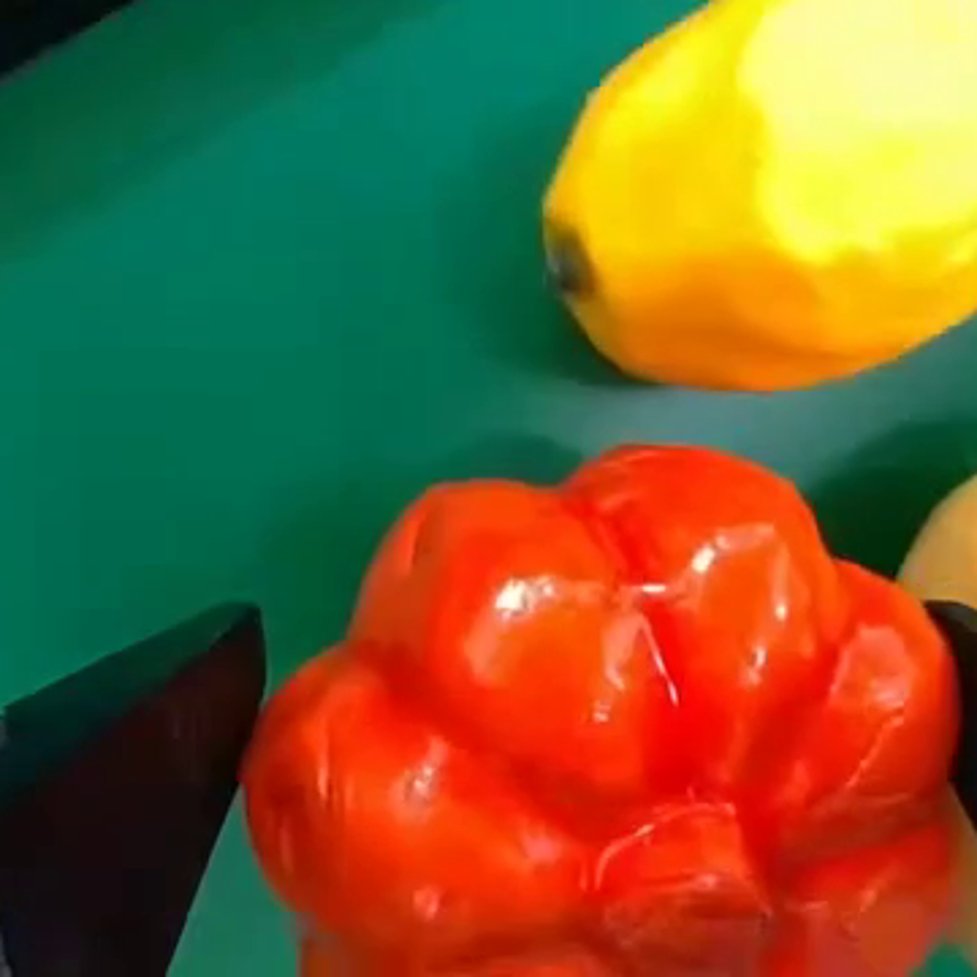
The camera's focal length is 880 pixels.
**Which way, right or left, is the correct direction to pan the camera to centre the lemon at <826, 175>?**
right

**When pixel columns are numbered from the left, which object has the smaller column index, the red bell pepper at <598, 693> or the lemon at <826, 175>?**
the red bell pepper

